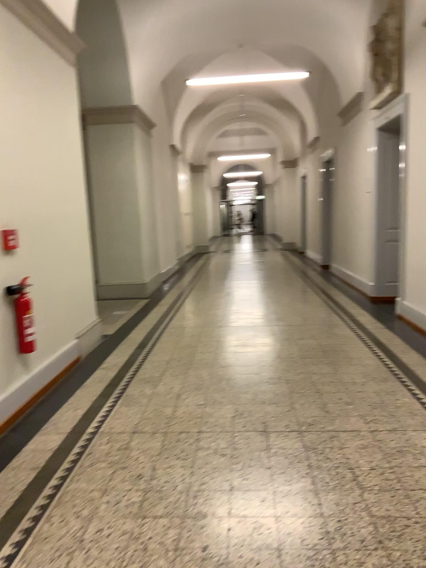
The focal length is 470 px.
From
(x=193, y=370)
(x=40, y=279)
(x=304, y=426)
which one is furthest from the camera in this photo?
(x=193, y=370)

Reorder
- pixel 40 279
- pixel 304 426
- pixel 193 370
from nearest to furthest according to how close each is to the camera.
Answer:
pixel 304 426
pixel 40 279
pixel 193 370

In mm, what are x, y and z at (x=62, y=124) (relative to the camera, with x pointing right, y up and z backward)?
(-1344, 1375, -4219)

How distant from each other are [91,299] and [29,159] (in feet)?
6.04

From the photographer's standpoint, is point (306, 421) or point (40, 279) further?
point (40, 279)

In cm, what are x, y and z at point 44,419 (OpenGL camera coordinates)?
(-109, -92, -306)

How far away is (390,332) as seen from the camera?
4.84 metres

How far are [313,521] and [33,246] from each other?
2.67 metres

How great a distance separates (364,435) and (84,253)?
3.24 metres

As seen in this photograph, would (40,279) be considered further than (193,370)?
No

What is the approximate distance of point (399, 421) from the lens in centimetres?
287

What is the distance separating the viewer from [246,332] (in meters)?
4.97

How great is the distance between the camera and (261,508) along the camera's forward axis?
81.6 inches

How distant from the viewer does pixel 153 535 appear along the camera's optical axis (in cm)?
193

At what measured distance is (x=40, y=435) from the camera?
9.34ft

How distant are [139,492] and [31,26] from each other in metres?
3.48

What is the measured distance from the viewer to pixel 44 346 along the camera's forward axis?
3.66 meters

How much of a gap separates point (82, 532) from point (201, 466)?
27.3 inches

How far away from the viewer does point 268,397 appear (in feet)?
10.8

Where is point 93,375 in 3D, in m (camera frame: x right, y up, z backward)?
(-0.98, -0.80, -3.87)

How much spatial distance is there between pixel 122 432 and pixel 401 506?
1590mm

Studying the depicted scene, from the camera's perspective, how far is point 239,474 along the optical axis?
7.69ft
